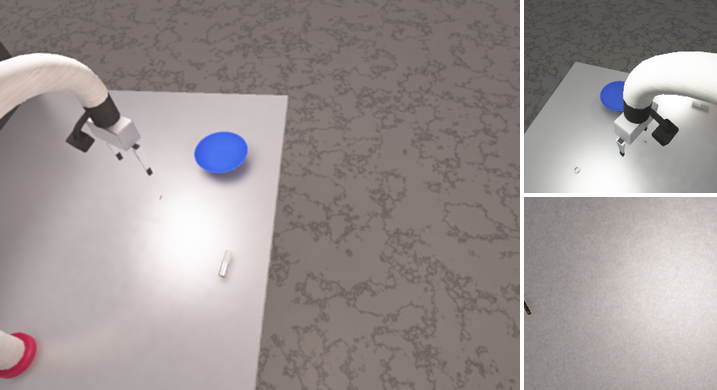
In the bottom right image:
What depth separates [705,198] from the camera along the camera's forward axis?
247 millimetres

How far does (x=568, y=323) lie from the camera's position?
26.3 cm

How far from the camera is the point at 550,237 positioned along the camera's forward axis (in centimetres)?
25.0

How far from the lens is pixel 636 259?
10.02 inches

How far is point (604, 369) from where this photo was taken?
0.889 ft
